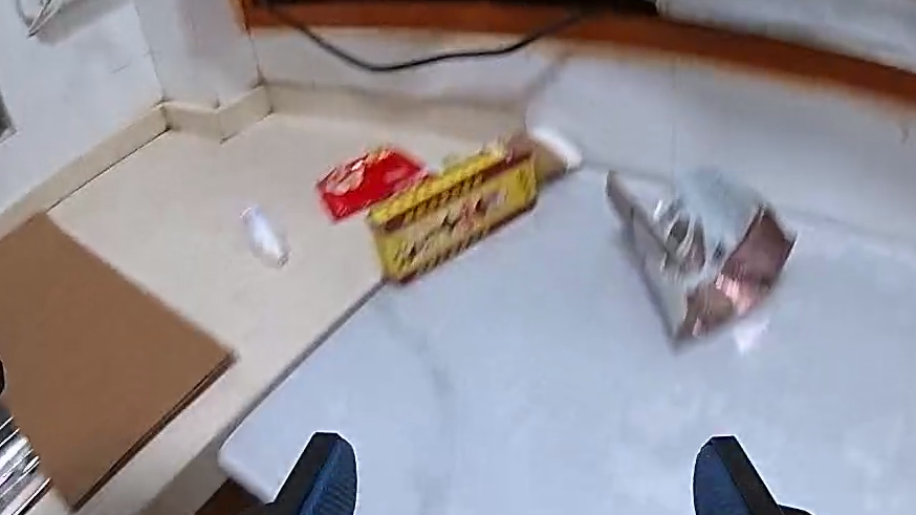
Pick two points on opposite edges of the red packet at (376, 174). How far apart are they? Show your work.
Real span ≈ 9.5 cm
Opposite edges: (322, 202), (411, 157)
Apparent span = √((411 − 322)² + (202 − 157)²) = 100 px
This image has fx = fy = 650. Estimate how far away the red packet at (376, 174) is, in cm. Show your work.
Distance from the camera = focal length × real span ÷ apparent span = 650 × 9.5 ÷ 100 = 61.8 cm
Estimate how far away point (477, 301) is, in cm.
46.7
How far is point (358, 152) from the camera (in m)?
0.67
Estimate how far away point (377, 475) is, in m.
0.36
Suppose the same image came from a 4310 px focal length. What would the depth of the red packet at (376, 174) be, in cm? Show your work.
Distance from the camera = focal length × real span ÷ apparent span = 4310 × 9.5 ÷ 100 = 409.4 cm
